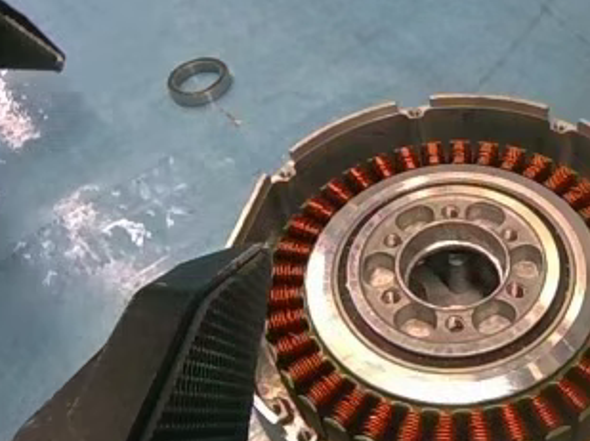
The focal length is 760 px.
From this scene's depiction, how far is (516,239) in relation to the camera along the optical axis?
15.5cm

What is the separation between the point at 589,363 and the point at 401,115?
75mm

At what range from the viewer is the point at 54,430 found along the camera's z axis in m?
0.070

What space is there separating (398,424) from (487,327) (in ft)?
0.086

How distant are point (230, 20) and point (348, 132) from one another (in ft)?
0.396

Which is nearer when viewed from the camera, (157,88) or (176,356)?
(176,356)

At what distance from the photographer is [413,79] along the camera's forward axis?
0.240m

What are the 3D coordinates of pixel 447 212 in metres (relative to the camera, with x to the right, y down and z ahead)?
(0.033, -0.002, 0.163)

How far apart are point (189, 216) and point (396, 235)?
7.7 cm

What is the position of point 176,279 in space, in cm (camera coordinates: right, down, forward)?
(-1.3, 0.7, 8.9)

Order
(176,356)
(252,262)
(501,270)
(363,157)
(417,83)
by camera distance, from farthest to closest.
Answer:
(417,83) > (363,157) > (501,270) > (252,262) > (176,356)

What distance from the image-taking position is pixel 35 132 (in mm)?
257

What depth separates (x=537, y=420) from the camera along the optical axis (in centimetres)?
13.0

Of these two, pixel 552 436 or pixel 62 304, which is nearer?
pixel 552 436

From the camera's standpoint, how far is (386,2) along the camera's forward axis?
0.891 feet

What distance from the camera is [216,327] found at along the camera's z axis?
87 mm

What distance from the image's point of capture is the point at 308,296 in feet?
0.510

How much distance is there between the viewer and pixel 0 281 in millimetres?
217

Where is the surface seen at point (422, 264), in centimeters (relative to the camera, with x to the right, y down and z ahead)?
(2.8, 1.0, 16.7)

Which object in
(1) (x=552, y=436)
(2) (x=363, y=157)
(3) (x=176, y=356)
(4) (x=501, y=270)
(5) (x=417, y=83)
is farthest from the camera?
(5) (x=417, y=83)

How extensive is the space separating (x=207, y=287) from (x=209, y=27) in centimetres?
21.0

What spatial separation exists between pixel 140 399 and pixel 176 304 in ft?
0.047

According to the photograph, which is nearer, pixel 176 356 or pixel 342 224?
pixel 176 356
